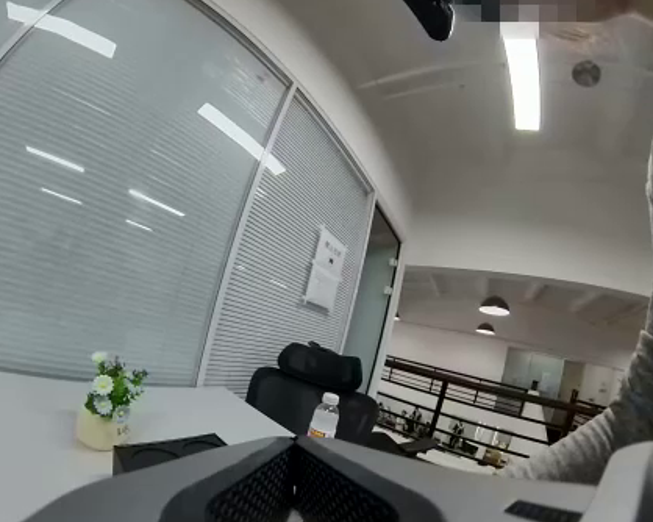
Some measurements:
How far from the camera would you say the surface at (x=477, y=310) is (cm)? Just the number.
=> 484.9
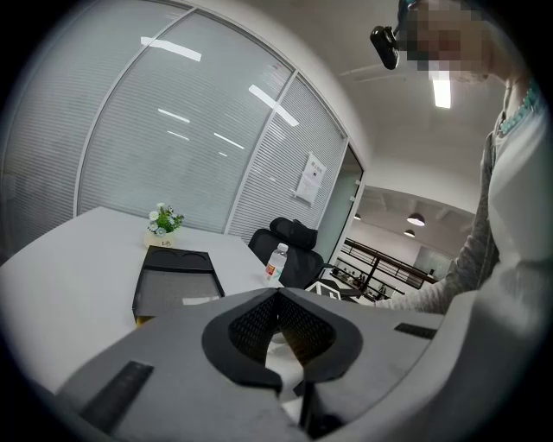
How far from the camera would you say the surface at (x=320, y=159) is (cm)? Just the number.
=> 137.5
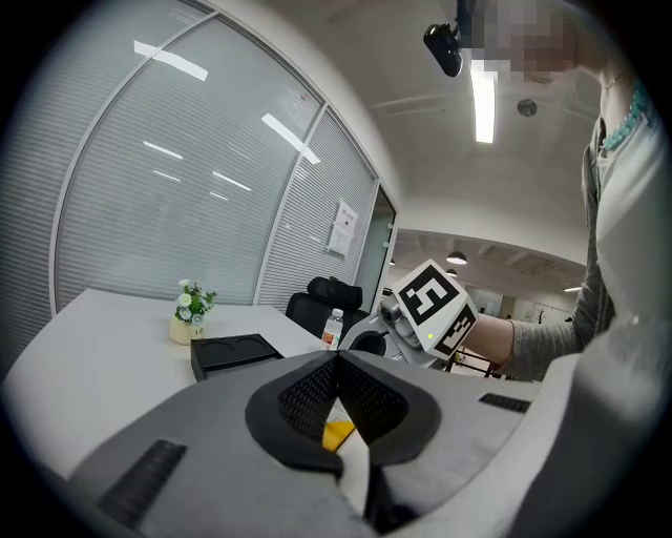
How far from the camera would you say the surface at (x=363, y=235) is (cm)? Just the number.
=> 186.5
